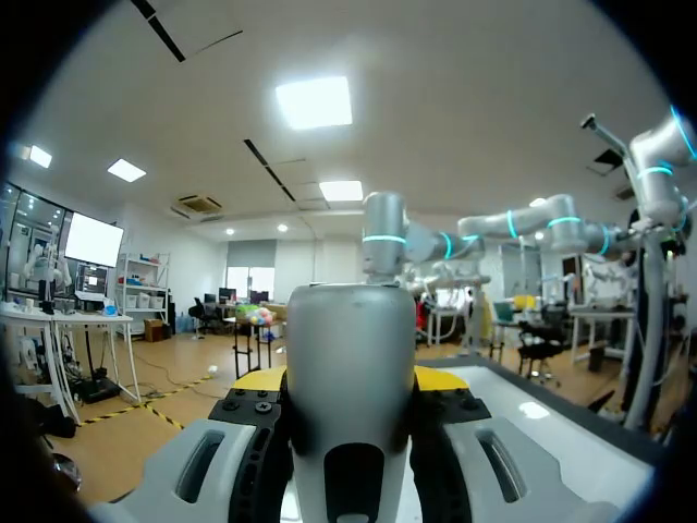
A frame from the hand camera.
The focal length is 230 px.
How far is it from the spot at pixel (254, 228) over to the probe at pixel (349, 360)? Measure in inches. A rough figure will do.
205in
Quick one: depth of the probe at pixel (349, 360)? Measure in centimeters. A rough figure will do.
7cm
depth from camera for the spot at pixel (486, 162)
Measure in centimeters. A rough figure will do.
235cm
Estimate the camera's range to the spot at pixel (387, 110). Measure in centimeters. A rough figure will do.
174cm
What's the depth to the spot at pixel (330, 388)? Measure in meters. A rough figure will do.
0.07m
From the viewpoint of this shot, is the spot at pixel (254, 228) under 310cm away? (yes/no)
No
